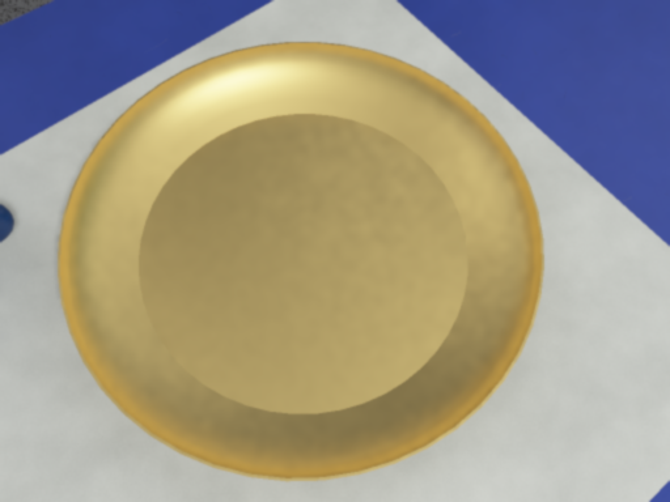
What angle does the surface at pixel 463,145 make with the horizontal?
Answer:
About 33 deg
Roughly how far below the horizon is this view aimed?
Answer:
About 65 deg
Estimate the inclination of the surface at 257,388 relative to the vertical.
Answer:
About 90 deg
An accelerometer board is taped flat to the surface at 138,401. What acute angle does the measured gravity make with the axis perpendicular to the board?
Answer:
About 43 deg
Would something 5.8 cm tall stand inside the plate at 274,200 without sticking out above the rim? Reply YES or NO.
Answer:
NO
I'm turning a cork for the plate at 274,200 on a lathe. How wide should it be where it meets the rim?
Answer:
About 27.0 cm
